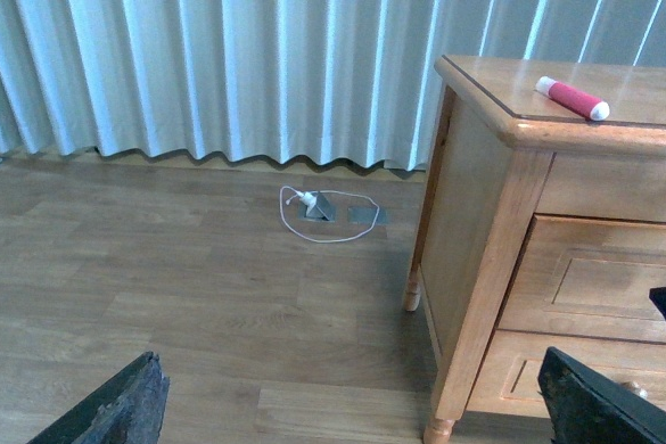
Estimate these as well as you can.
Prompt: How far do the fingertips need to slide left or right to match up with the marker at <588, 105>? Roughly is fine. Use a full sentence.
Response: The TCP must translate sideways to align with the marker at <588, 105>, by 24 cm right.

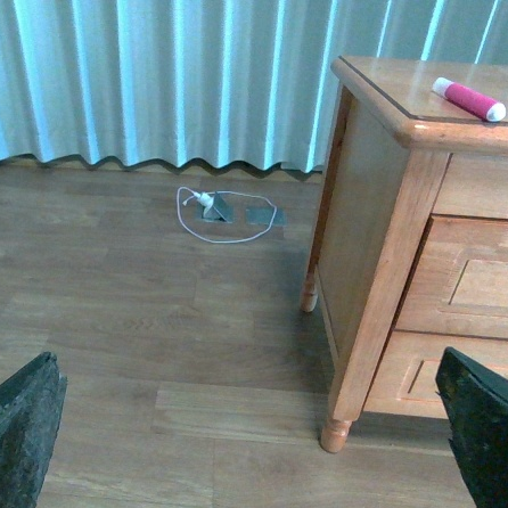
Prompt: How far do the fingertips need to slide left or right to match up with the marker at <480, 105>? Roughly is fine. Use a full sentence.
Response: The TCP must translate sideways to align with the marker at <480, 105>, by 24 cm right.

